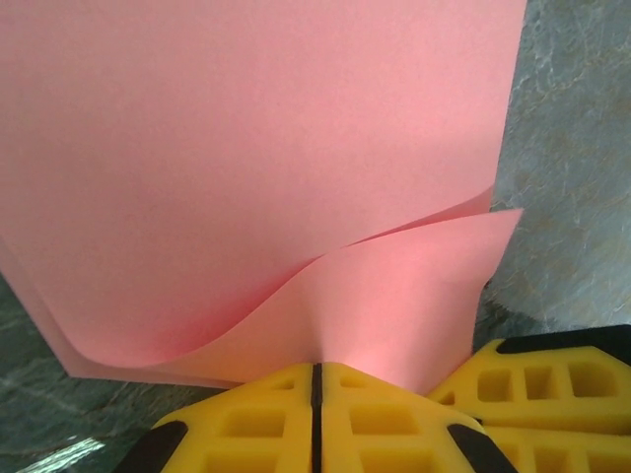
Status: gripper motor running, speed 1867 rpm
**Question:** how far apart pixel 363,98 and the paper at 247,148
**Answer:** 2.4 centimeters.

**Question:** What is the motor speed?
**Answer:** 1867 rpm

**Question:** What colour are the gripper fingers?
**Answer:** The gripper fingers are yellow with black parts.

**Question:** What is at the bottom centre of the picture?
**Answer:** It is a pair of closed gripper fingers.

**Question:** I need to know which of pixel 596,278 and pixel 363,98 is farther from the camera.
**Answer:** Pixel 596,278.

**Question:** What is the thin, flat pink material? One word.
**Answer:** Paper

